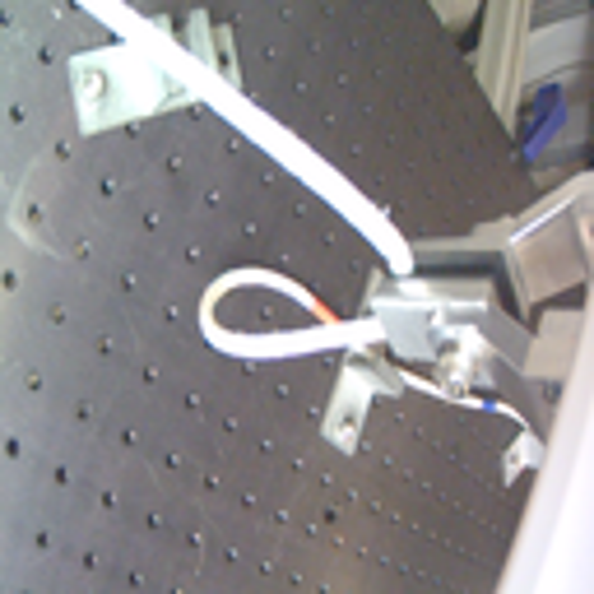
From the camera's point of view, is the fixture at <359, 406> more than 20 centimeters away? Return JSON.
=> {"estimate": true}
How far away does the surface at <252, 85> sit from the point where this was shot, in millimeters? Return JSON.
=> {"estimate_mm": 263}
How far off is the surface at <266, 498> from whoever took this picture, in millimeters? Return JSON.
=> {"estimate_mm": 271}
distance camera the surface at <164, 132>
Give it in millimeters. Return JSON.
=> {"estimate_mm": 233}
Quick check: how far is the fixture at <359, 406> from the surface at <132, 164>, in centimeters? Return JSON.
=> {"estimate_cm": 17.9}
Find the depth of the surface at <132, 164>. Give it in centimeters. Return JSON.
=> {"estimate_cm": 22.4}
